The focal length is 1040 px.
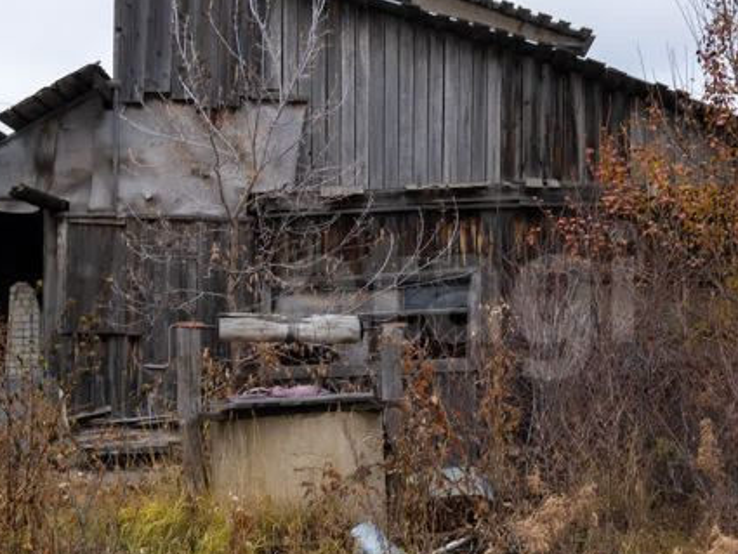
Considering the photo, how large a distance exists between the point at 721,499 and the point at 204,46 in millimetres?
9050

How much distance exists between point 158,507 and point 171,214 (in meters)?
7.22

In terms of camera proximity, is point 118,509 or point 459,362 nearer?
point 118,509

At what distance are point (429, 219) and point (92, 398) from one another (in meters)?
4.62

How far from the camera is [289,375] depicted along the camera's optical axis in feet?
22.9

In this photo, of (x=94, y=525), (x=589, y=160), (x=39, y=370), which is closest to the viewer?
(x=94, y=525)

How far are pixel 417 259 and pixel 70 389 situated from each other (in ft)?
20.0

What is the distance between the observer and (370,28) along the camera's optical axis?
42.1ft

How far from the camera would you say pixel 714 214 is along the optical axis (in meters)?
8.89

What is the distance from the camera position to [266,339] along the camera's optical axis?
23.0ft

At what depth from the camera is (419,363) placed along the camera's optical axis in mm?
7056

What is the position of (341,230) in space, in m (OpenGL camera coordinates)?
(-0.32, 0.56, -12.45)

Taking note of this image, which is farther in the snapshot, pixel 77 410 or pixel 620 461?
pixel 77 410

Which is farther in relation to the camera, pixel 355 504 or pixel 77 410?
pixel 77 410

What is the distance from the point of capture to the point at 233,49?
13118 millimetres

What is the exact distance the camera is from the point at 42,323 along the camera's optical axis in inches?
524

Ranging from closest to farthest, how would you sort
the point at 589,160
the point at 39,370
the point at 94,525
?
the point at 94,525 < the point at 39,370 < the point at 589,160

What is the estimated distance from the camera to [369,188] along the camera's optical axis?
1252 centimetres

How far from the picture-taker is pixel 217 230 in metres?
12.7

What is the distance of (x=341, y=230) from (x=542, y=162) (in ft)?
8.37

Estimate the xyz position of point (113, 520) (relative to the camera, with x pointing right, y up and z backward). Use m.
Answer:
(-1.35, -1.29, -5.61)

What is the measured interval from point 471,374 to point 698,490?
6.10ft

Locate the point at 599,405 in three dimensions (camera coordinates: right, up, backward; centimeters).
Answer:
(160, -89, -706)
